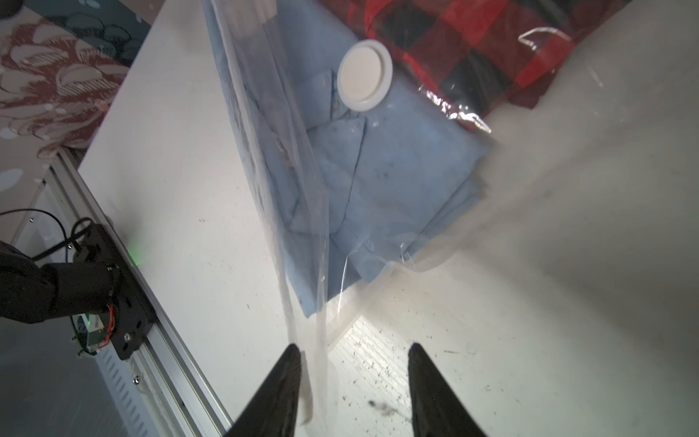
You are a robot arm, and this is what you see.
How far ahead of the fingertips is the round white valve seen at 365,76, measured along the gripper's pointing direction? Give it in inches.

5.7 inches

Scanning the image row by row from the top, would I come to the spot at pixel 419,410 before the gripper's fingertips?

no

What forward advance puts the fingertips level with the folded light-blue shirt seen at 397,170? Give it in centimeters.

12.0 centimeters

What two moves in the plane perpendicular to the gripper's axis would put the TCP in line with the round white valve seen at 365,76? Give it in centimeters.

1.1 centimeters right, 9.4 centimeters up

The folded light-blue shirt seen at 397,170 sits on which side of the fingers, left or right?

right

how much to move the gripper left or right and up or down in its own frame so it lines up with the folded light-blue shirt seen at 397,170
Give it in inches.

1.4 inches right, 1.3 inches up

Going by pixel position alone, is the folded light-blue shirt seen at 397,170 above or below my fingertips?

above

